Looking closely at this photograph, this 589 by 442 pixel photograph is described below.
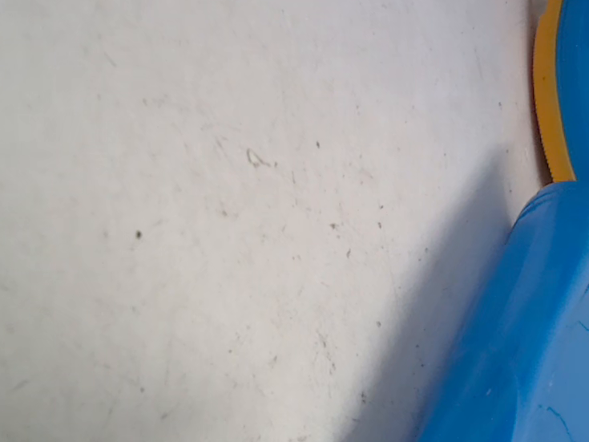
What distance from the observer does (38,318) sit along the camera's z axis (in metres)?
0.082

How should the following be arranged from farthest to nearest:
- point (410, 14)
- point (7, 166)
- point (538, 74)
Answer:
point (538, 74)
point (410, 14)
point (7, 166)

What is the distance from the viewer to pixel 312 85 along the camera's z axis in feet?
0.487

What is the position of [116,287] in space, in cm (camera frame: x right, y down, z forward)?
(-3.1, 1.1, 9.3)

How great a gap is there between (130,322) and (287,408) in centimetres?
4.7

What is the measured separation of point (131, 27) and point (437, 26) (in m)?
0.149

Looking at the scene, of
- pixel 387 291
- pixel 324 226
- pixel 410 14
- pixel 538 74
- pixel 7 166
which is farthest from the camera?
pixel 538 74

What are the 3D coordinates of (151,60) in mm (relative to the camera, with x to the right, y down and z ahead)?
(-28, -28, 107)

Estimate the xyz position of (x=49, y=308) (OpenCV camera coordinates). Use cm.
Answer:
(-3.9, 1.3, 8.3)

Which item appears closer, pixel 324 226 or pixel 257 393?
pixel 257 393

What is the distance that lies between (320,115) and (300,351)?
0.197ft

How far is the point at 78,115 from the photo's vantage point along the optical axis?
3.65 inches

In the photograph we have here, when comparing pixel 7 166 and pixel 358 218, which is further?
pixel 358 218

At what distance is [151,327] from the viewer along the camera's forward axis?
9.7 centimetres

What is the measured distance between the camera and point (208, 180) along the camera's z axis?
11.4 centimetres

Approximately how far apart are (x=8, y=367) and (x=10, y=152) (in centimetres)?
3.1

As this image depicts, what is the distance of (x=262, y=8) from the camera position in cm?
13.6

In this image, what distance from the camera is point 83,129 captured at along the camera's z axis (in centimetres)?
9.3

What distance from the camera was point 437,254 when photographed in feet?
0.642

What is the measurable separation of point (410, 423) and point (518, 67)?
0.210 metres

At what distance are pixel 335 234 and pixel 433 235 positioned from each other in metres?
0.062

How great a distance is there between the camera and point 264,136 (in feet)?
0.426

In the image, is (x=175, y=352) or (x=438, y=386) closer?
(x=175, y=352)
